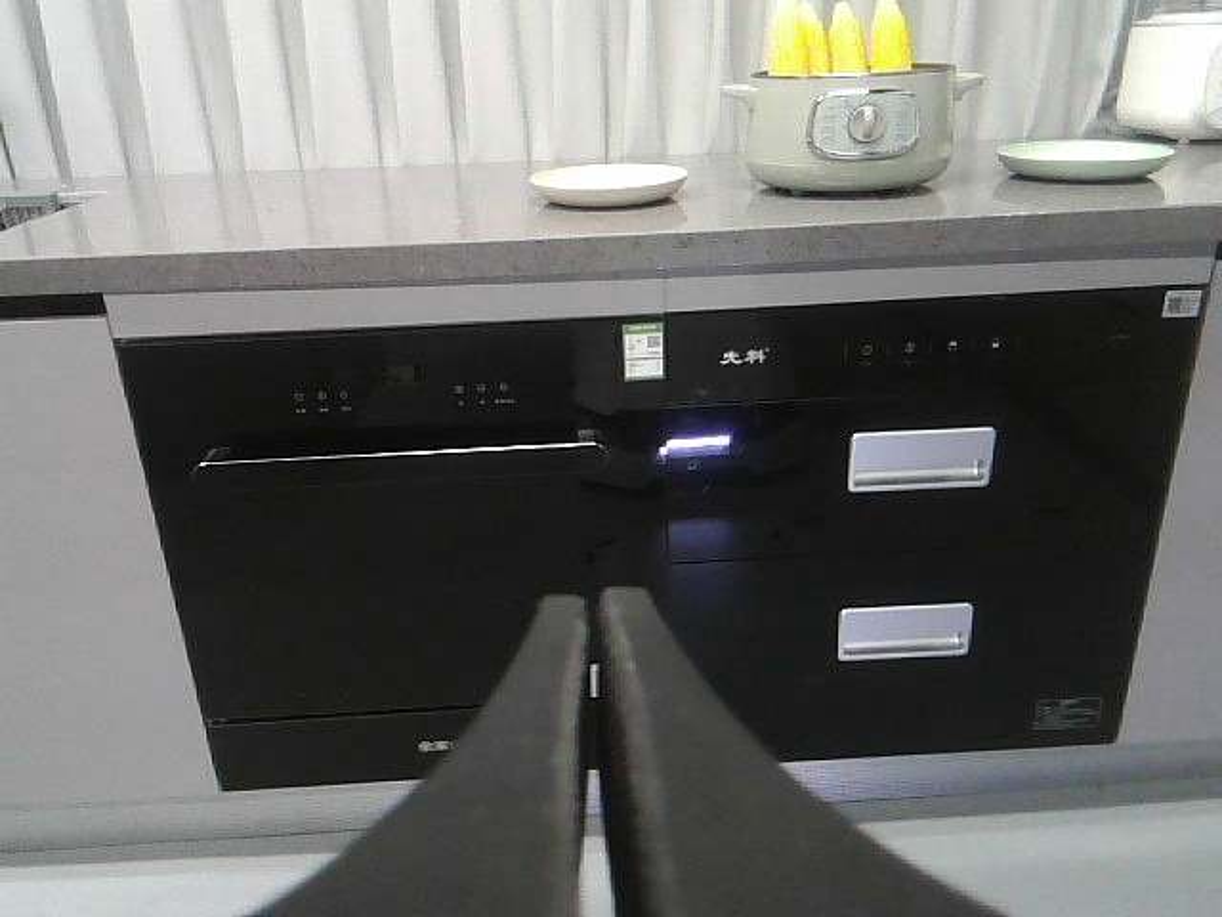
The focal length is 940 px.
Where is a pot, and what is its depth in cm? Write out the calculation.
Pixel: (837, 132)
Endpoints: (852, 75), (858, 190)
Size in pixels = sqrt((858 - 852)^2 + (190 - 75)^2) = 115 px
Real size ≈ 12.2 cm
Distance = focal length * real size / size in pixels = 940 * 12.2 / 115 = 99.7 cm
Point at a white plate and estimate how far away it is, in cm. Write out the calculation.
Pixel: (600, 191)
Endpoints: (535, 189), (682, 181)
Size in pixels = sqrt((682 - 535)^2 + (189 - 181)^2) = 147 px
Real size ≈ 17.2 cm
Distance = focal length * real size / size in pixels = 940 * 17.2 / 147 = 110.0 cm
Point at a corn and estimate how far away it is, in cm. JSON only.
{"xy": [892, 39], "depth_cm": 114.3}
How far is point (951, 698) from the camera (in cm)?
122.0
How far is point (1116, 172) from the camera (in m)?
1.086
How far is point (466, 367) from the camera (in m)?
1.038
